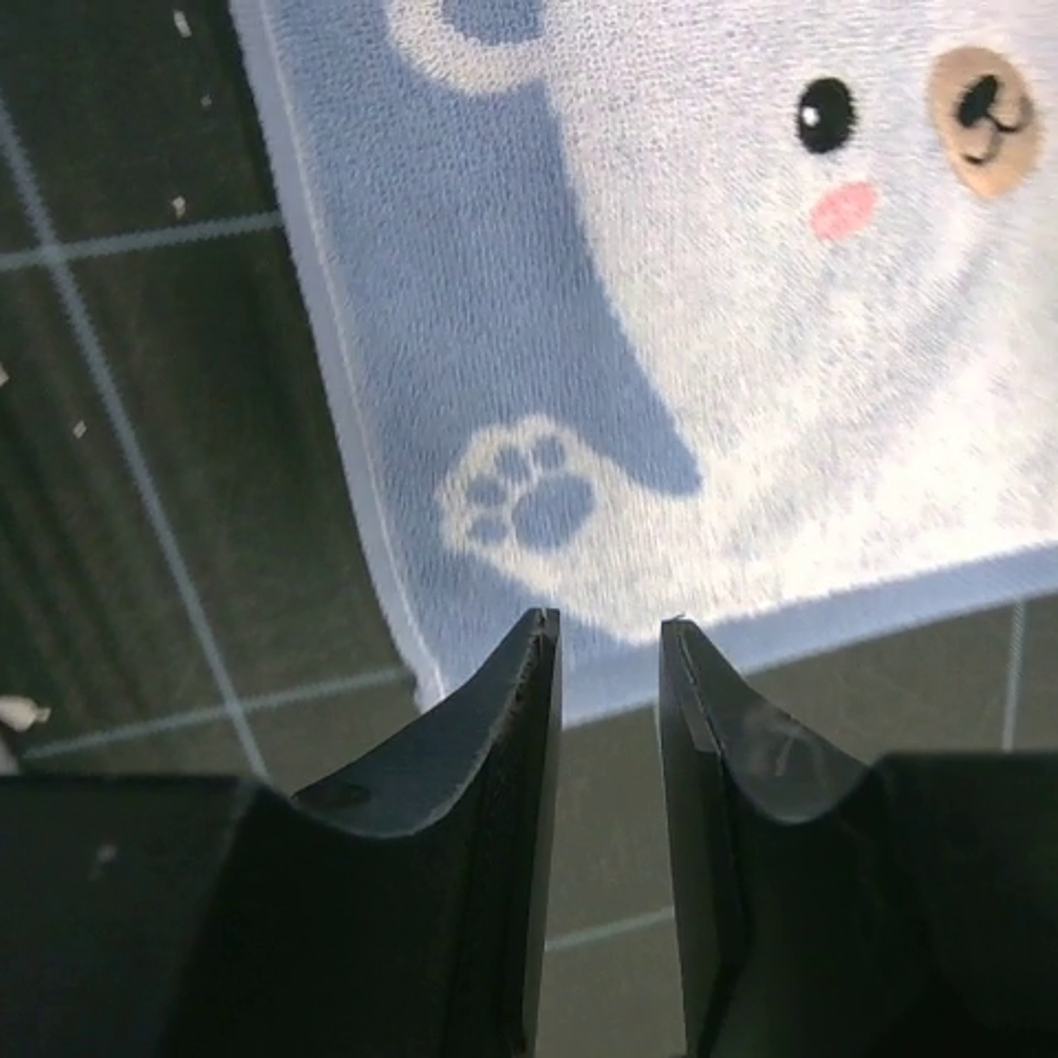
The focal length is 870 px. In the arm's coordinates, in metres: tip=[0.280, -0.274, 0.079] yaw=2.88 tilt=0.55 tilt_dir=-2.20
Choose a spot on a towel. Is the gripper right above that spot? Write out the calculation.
Towel: pixel (818, 325)
Where the gripper would land: (560, 528)
Offset right in the picture ≈ 0.060 m
Offset up in the picture ≈ 0.044 m
Picture right, in the arm's axes = (cos(yaw), sin(yaw)) = (cos(2.88), sin(2.88)) = (-0.966, 0.259)
Picture up, in the arm's axes = (-sin(yaw), cos(yaw)) = (-0.259, -0.966)
Move = offset right · picture right + offset up · picture up = 0.060 · (-0.966, 0.259) + 0.044 · (-0.259, -0.966) = (-0.069, -0.027) m
Goal = tip + move = (0.280, -0.274) + (-0.069, -0.027) = (0.211, -0.301) m
Distance to move = √((-0.069)² + (-0.027)²) = 0.074 m
Lined up (within 0.02 m)? 0.074 ≥ 0.02, so no
